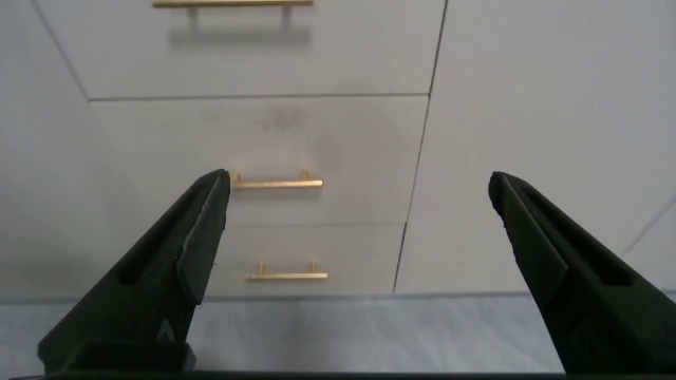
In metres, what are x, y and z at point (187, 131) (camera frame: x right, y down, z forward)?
(-0.192, -0.075, 0.443)

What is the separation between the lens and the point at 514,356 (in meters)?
0.703

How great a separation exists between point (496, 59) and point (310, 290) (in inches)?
23.10

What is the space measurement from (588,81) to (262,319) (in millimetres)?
732

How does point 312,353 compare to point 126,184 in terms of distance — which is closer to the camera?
point 126,184

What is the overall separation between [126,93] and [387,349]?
65.6 cm

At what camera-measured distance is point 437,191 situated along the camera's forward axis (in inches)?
21.54

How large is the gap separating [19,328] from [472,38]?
3.597ft

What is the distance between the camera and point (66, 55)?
1.193 ft

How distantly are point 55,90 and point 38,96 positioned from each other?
0.97 inches

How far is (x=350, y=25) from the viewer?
1.176 feet

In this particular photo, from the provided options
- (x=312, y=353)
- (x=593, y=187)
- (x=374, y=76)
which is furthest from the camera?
(x=312, y=353)

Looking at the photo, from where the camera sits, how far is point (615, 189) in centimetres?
56.4

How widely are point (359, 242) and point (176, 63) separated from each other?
0.411m

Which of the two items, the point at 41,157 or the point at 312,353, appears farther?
the point at 312,353

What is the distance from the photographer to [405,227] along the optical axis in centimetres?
60.9

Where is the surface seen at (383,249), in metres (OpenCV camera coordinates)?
(0.091, 0.115, 0.654)

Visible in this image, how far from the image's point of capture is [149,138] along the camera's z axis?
0.447 meters

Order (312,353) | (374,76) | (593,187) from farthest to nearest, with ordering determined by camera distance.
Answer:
(312,353) → (593,187) → (374,76)

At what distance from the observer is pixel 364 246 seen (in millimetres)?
645

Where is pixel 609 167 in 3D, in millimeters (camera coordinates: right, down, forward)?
(424, -34, 524)

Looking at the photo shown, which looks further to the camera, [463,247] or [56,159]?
[463,247]

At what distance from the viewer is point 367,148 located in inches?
18.79
